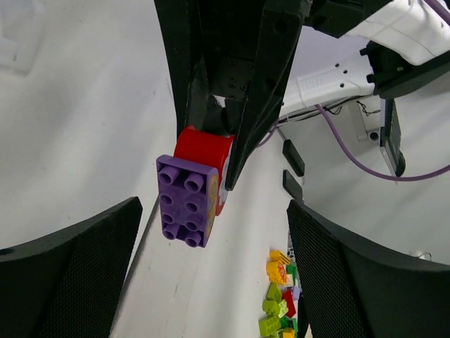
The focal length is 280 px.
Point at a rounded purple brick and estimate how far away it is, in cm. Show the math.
Location: (194, 182)
Edge pixels: (189, 190), (200, 174)
Span in pixels = sqrt((200 - 189)**2 + (190 - 174)**2) = 19 px
Real span ~ 1.1 cm
Distance = focal length * real span / span in pixels = 280 * 1.1 / 19 = 16.2 cm
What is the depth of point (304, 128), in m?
1.09
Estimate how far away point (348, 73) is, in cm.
44.2
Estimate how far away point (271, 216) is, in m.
0.82
